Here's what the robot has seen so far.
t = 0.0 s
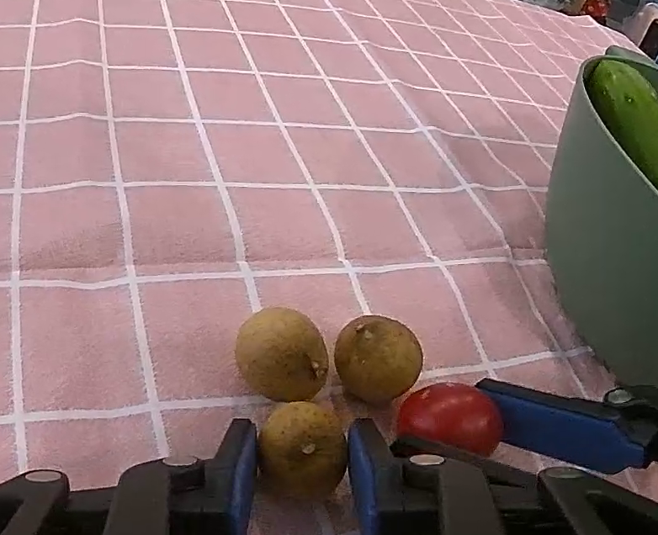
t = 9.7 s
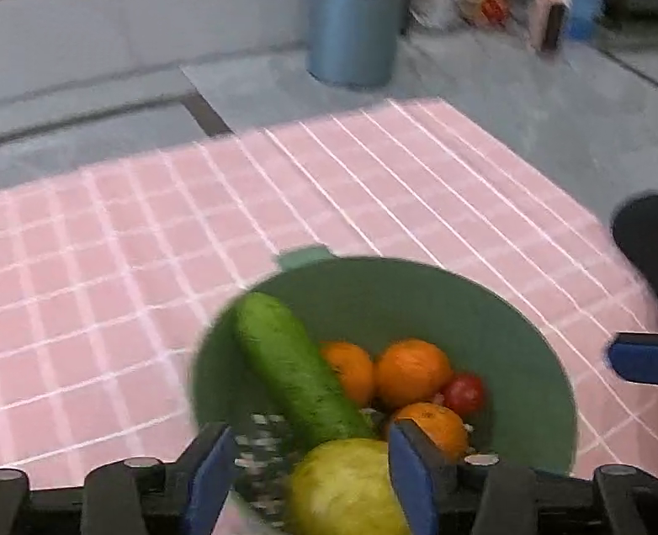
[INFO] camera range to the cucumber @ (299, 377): 30.9 cm.
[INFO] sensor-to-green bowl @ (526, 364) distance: 33.9 cm.
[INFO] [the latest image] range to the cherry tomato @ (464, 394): 35.4 cm.
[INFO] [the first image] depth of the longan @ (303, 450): 14.5 cm.
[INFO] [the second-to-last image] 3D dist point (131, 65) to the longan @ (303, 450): 22.1 cm.
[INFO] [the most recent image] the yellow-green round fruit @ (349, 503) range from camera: 24.0 cm.
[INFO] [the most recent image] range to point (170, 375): 39.0 cm.
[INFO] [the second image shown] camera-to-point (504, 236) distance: 53.0 cm.
